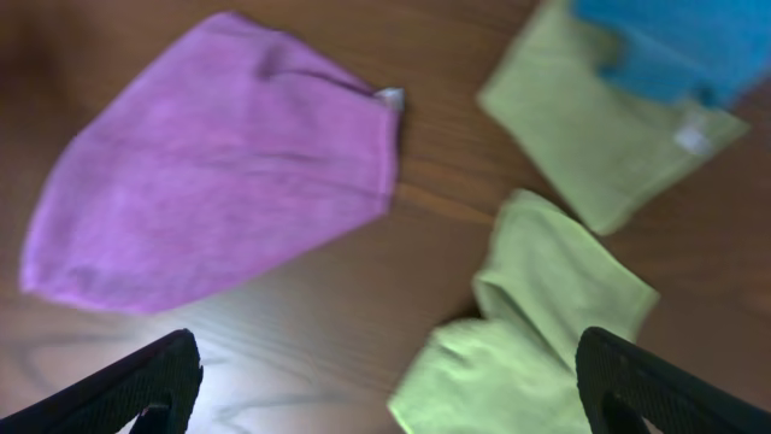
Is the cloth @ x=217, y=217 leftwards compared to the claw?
Yep.
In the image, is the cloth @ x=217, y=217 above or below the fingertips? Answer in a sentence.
In the image, the cloth @ x=217, y=217 is above the fingertips.
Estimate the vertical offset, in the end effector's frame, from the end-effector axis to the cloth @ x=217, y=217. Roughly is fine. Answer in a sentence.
The up/down offset of the cloth @ x=217, y=217 from the tool axis, in the tool frame, is 8 cm down.
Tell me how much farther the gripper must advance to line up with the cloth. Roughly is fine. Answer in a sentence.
In the gripper's forward direction, the gap from the tips to the cloth measures 25 cm.
